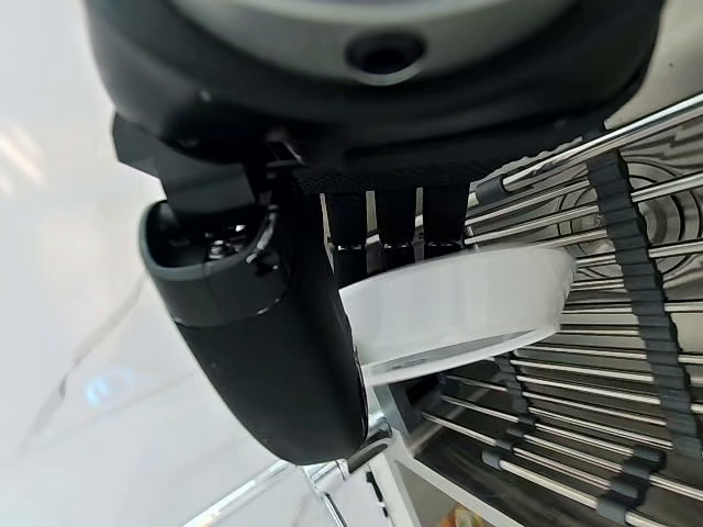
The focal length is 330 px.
Of the spot at pixel x=122, y=312 and the spot at pixel x=423, y=280, which sits deeper in the scene? Answer: the spot at pixel x=122, y=312
How much further from the camera does the spot at pixel x=665, y=124 appear to be than the spot at pixel x=154, y=163? Answer: 3.2 inches
What depth does the camera see the spot at pixel x=7, y=354 at? Answer: 12.8 inches
